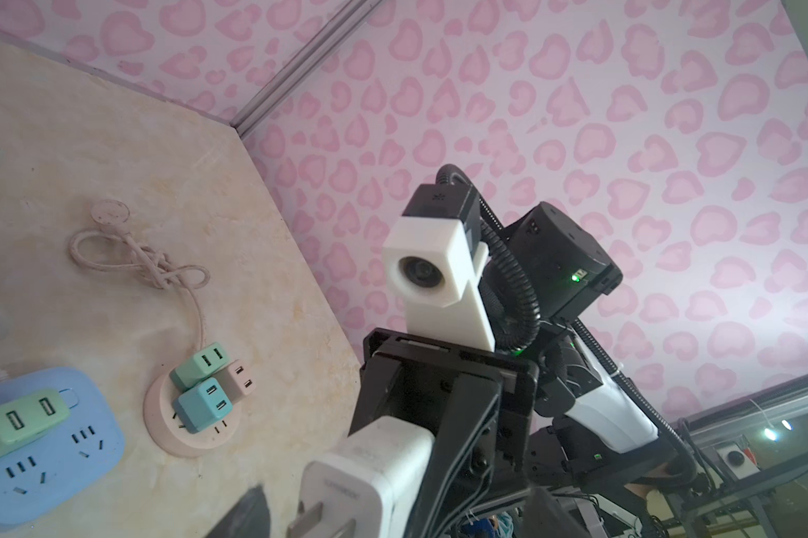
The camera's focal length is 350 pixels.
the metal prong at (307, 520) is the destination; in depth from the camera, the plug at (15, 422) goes closer
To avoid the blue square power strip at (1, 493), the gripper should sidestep right.
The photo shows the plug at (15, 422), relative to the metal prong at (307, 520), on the left.
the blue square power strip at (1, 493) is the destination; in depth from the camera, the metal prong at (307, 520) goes farther
